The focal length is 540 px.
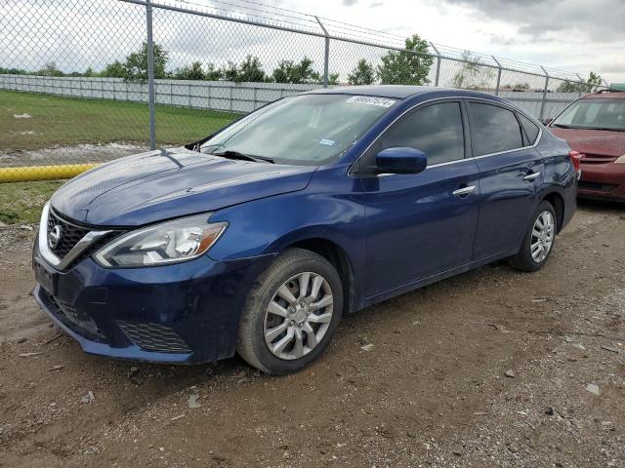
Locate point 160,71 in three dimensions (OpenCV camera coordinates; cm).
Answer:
(-237, -253, 834)

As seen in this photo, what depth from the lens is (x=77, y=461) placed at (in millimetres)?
2338

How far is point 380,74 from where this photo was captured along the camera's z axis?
11.9 m

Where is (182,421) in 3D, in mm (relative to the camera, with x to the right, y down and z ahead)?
(-641, 924, 2633)

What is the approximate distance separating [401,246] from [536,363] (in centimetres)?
111

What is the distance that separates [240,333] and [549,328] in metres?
2.37

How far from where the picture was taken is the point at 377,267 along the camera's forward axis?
339 cm

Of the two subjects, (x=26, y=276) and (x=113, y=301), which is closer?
(x=113, y=301)

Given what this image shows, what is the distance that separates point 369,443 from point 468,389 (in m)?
0.80

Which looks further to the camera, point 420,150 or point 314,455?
point 420,150

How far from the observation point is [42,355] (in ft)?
10.5

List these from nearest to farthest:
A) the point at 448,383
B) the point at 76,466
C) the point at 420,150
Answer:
the point at 76,466, the point at 448,383, the point at 420,150

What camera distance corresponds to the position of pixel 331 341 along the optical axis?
11.6ft

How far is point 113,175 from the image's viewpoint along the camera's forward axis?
3340mm

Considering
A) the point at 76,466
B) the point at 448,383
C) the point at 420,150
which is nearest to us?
the point at 76,466

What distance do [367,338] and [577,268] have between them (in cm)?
289

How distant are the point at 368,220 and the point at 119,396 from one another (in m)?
1.71

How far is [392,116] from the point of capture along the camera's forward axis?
3584mm

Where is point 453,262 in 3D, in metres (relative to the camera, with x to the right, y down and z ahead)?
(1.06, 0.22, 4.02)

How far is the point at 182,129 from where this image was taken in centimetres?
1883

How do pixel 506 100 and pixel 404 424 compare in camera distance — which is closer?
pixel 404 424

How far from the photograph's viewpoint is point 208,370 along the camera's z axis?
3092 mm

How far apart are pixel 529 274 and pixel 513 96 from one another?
14.6 meters
